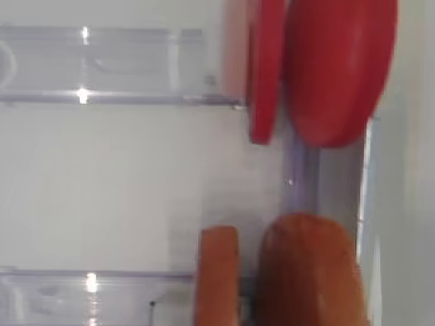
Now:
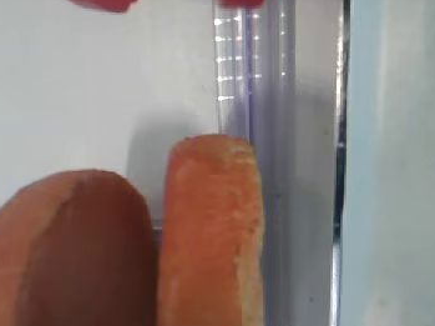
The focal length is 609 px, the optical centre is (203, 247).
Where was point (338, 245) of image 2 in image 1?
hidden
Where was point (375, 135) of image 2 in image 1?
[366, 222]
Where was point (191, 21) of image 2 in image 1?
[264, 152]
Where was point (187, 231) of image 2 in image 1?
[324, 246]
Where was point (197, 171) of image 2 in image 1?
[317, 222]
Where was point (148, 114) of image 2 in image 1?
[232, 203]
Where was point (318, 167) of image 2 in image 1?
hidden
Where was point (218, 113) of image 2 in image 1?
[276, 205]
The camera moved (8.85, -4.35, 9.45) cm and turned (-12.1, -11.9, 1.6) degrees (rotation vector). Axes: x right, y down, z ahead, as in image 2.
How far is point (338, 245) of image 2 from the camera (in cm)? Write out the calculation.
Match in image 1: hidden, so can't triangulate
Depth by eye ~ 18.3 cm
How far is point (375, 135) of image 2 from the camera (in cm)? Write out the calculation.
Match in image 1: (366, 222)
Lens distortion: small
Without the rotation = (366, 222) rotated by (12.1, 11.9, -1.6) degrees = (518, 75)
Disparity in x = 518 - 375 = 143 px
Pixels from centre = 518 - 203 = 315 px
Depth = (focal length * move right - pixels from centre * move ahead) / disparity = (609 * 8.85 - 315 * 9.45) / 143 = (5389.65 - 2976.75) / 143 = 2412.9 / 143 = 16.9 cm
